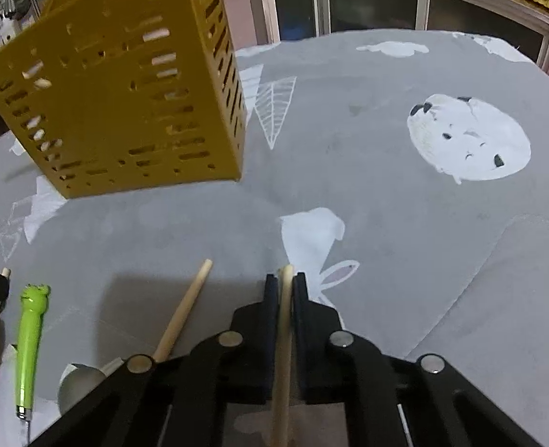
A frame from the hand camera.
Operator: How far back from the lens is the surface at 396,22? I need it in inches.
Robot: 37 inches
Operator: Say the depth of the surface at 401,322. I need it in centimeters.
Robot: 12 centimeters
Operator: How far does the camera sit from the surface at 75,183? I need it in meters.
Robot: 0.18 meters
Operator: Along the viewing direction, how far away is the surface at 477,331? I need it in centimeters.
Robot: 11 centimeters
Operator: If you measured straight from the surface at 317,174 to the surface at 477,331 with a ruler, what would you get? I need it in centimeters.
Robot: 12 centimeters
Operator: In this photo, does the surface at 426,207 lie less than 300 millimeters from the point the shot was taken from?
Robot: yep
